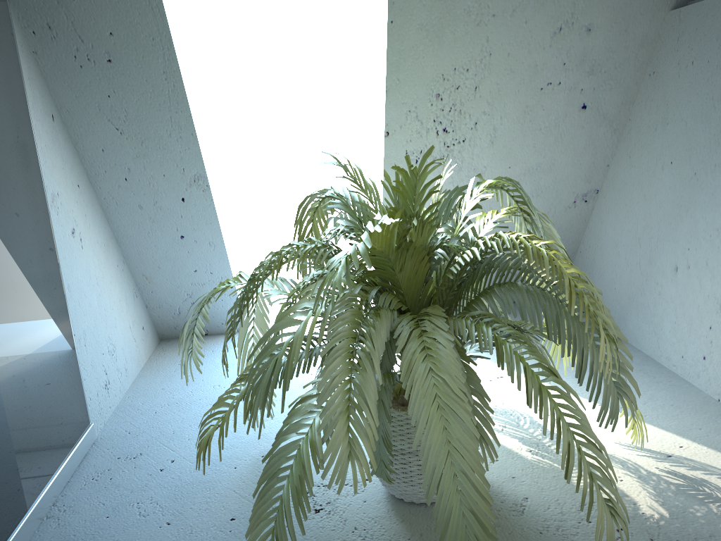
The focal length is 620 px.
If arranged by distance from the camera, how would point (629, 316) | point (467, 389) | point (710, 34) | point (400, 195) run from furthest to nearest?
point (629, 316) > point (710, 34) > point (400, 195) > point (467, 389)

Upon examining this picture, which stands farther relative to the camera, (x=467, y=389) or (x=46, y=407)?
(x=46, y=407)

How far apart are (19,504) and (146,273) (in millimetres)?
1275

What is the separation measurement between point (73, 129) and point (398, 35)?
3.70 ft

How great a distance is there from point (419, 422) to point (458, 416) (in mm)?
73

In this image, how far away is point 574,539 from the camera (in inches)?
55.5

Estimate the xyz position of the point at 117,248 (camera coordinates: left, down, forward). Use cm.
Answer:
(98, -9, 252)

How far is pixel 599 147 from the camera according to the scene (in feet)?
8.06

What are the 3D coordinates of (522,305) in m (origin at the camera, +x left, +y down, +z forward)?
(-0.35, 0.08, 1.35)

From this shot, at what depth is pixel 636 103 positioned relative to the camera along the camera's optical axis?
2297mm

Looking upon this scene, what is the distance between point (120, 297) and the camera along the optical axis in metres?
2.50

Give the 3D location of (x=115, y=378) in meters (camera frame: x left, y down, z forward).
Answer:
(0.92, 0.41, 2.34)

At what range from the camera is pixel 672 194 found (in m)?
2.13

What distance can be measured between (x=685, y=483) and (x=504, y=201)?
53.1 inches

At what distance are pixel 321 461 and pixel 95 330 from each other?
54.5 inches

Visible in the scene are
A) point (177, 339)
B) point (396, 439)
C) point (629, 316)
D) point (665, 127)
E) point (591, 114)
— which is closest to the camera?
point (396, 439)

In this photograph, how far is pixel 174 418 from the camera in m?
2.18

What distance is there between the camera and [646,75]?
222 cm

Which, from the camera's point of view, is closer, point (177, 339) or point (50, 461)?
point (50, 461)

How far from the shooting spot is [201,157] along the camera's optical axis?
2256 mm

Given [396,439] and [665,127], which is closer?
[396,439]

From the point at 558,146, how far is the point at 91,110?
5.57 ft

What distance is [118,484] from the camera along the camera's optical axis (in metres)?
1.79
